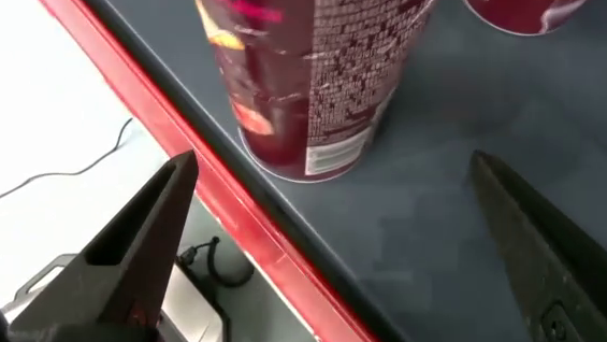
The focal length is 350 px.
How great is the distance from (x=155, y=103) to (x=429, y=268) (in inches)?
6.12

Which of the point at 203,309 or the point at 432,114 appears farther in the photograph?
the point at 203,309

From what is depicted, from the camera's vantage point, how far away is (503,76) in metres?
0.177

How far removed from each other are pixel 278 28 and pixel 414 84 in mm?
122

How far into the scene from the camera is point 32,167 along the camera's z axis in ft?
3.591

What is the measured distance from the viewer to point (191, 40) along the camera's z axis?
18.8cm

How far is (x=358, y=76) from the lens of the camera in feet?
0.283

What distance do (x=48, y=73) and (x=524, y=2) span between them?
141.7cm

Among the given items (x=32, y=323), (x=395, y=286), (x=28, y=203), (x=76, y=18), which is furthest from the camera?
(x=28, y=203)

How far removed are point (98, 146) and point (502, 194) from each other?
4.128 feet

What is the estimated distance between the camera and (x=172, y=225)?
3.86 inches

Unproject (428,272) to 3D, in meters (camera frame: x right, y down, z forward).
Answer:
(0.053, 0.043, 0.147)

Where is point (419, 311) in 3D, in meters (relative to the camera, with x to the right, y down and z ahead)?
(0.048, 0.058, 0.143)

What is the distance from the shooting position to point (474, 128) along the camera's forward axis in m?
0.167

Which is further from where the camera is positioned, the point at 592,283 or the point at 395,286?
the point at 395,286

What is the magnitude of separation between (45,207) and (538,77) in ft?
4.219

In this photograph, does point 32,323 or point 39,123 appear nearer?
point 32,323

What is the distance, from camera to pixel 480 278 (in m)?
0.147

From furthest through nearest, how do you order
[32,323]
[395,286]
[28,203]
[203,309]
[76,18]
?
1. [28,203]
2. [203,309]
3. [76,18]
4. [395,286]
5. [32,323]

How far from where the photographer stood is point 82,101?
116.2 cm

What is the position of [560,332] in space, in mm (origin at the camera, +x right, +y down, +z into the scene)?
(54, 34, 73)

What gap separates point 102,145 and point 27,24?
1.778 feet

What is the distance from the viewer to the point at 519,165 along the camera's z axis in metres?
0.163
